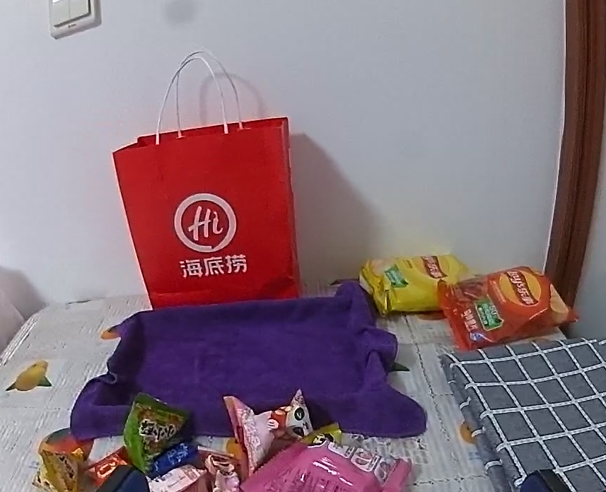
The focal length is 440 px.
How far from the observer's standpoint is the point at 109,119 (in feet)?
2.071

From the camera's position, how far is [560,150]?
65.5 centimetres

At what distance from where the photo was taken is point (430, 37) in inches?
23.44

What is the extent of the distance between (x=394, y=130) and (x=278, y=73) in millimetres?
196

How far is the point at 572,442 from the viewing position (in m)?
0.331

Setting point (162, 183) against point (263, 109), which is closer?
point (162, 183)

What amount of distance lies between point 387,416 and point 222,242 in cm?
31.6

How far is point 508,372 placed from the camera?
1.439 feet

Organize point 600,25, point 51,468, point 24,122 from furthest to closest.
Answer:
point 24,122
point 600,25
point 51,468

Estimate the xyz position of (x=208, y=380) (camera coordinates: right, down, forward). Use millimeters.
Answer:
(-116, 159, 500)

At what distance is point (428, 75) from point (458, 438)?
51.7 centimetres

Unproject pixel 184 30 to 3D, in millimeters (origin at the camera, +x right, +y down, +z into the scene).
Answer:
(-178, -335, 585)

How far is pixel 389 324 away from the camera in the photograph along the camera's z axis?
0.595 meters

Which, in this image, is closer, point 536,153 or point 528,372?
point 528,372

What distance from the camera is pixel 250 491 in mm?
322

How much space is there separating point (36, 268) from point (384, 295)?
633mm

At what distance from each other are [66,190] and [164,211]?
0.822ft

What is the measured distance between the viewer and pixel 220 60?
60.7 cm

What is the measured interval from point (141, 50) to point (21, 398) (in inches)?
20.98

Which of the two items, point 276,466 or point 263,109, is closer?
point 276,466

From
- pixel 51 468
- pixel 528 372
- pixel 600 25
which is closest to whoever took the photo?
pixel 51 468

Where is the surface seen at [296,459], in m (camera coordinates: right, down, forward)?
(-0.007, 0.181, 0.339)

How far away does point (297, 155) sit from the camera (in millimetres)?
666
